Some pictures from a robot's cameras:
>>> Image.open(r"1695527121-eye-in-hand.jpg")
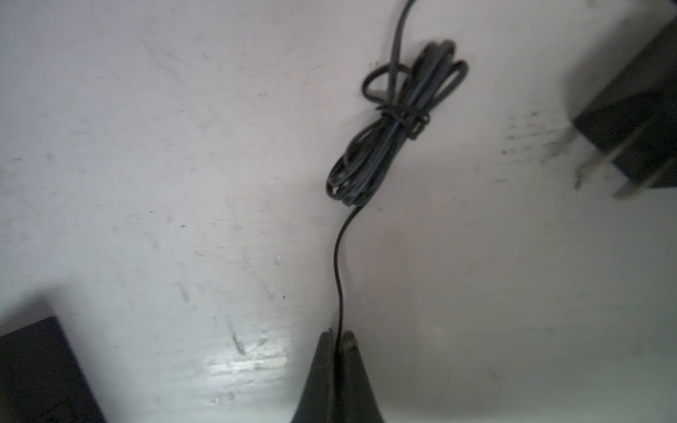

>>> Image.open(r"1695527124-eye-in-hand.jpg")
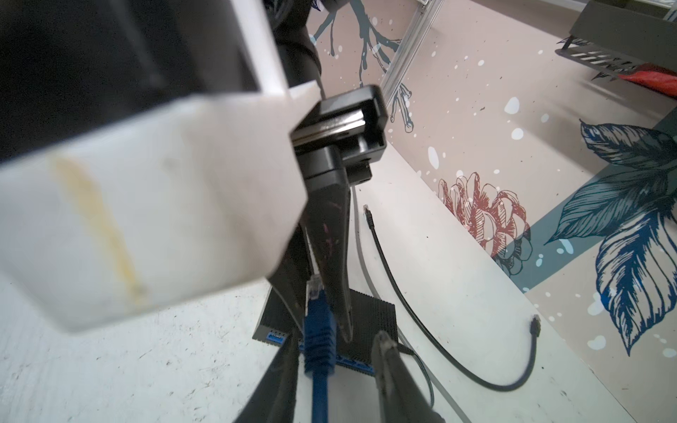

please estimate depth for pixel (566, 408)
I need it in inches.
12.4

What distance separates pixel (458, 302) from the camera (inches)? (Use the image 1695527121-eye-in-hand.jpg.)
3.7

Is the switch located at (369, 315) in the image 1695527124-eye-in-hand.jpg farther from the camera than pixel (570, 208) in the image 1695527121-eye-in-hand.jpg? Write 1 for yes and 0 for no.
1

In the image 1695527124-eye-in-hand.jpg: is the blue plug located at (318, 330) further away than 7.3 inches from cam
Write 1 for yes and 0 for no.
0

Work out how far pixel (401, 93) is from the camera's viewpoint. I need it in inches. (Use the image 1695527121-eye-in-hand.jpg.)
3.6

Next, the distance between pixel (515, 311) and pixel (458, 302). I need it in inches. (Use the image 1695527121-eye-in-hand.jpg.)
0.9

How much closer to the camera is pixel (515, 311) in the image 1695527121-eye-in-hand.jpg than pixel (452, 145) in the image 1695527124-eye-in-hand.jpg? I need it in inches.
21.6

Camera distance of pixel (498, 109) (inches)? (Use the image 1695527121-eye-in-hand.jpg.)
3.6

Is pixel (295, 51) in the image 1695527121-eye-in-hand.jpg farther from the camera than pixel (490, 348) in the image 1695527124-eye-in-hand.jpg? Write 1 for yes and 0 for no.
0

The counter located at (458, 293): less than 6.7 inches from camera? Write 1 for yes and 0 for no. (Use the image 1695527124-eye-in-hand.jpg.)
0

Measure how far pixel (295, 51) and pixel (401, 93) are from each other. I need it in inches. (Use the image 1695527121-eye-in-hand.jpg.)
1.9

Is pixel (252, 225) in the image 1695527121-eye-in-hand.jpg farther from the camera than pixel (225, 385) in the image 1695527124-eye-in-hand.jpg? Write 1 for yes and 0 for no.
0

